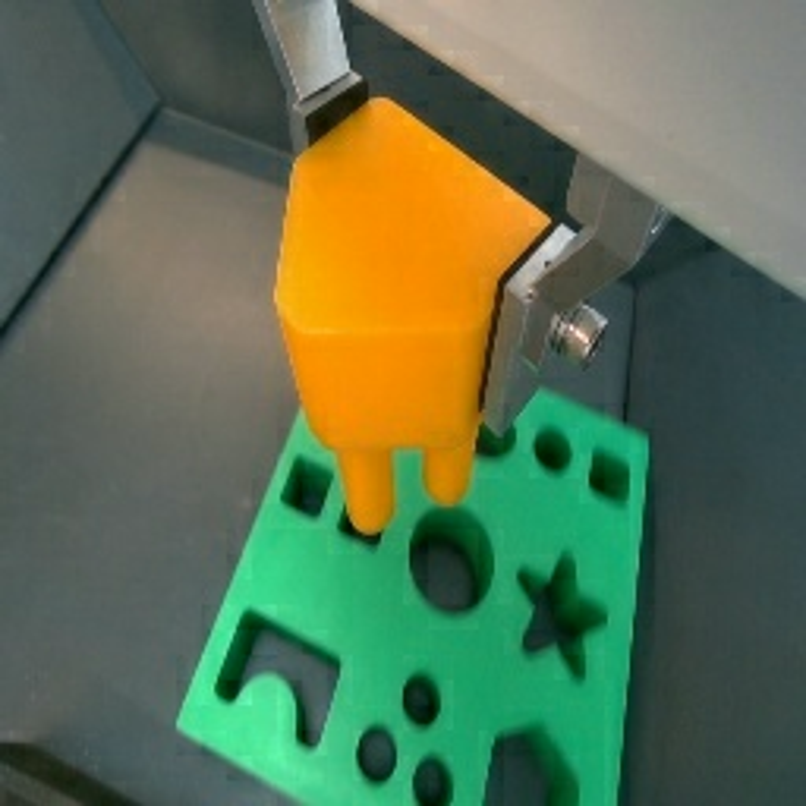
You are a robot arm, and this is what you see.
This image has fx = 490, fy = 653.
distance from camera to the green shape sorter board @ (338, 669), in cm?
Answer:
31.7 cm
